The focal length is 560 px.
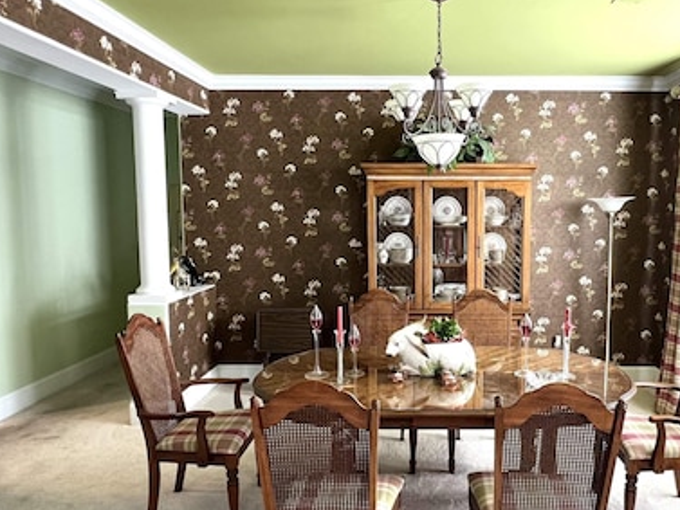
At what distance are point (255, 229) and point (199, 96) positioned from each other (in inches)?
43.3

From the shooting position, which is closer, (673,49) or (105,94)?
(673,49)

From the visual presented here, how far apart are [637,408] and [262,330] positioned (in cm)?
290

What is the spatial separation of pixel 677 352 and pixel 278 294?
3048mm

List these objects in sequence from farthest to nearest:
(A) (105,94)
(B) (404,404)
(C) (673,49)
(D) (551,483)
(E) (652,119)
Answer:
(A) (105,94)
(E) (652,119)
(C) (673,49)
(B) (404,404)
(D) (551,483)

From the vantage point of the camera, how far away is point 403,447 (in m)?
3.33

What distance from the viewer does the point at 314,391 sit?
1630 mm

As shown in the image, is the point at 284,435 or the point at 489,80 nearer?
the point at 284,435

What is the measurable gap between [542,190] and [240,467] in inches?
117

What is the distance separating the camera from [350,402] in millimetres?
1632

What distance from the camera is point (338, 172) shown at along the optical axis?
4.56 metres

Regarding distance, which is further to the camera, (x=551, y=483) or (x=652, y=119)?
(x=652, y=119)

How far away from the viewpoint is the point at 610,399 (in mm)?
2131

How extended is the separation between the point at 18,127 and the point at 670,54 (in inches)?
182

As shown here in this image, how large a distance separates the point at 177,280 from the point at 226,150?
1.10 meters

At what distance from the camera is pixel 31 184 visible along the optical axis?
4.58 metres

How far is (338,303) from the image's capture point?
15.3 feet

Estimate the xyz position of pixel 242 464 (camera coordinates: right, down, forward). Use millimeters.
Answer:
(-524, 1173, 3251)

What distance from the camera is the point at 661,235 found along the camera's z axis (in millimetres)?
4175

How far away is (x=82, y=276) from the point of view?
17.1ft

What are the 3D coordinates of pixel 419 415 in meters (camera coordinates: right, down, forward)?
(0.30, 0.60, 2.06)

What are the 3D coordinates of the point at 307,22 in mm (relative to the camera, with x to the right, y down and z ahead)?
(-162, -1289, 3166)

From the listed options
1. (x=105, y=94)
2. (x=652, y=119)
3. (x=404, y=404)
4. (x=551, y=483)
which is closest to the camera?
(x=551, y=483)
